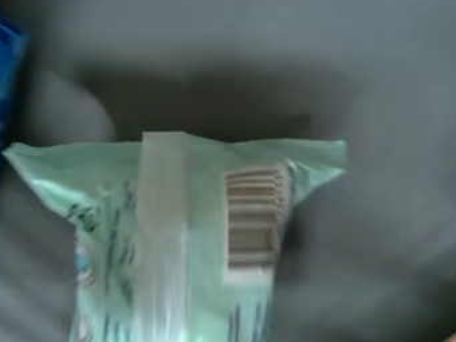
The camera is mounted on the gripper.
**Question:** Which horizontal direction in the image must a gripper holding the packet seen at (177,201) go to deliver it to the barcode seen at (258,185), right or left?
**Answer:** right

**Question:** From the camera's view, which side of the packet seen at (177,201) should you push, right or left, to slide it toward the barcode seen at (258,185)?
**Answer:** left

